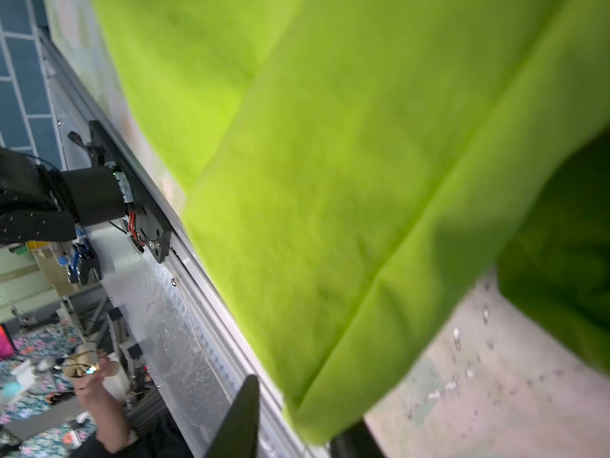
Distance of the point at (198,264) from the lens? roughly 27.3 centimetres
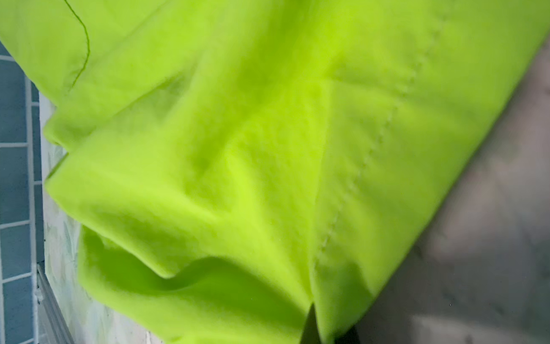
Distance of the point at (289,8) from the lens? roughly 7.9 centimetres
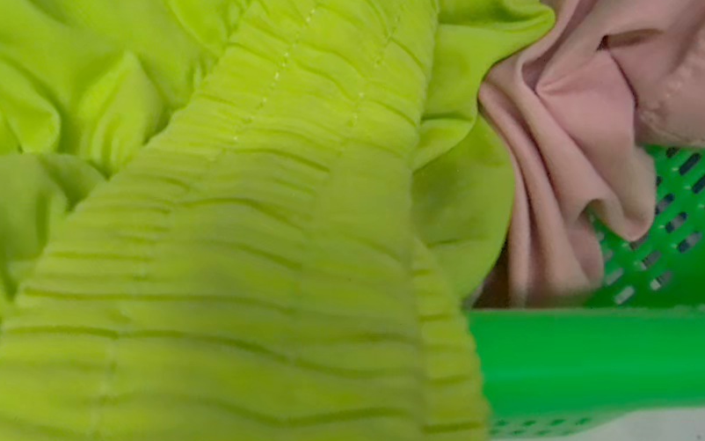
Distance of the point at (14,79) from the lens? roughly 10.9 centimetres
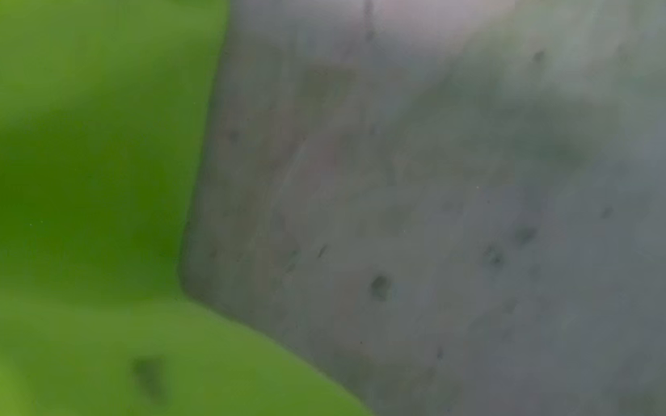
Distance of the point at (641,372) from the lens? roughly 10.2 centimetres
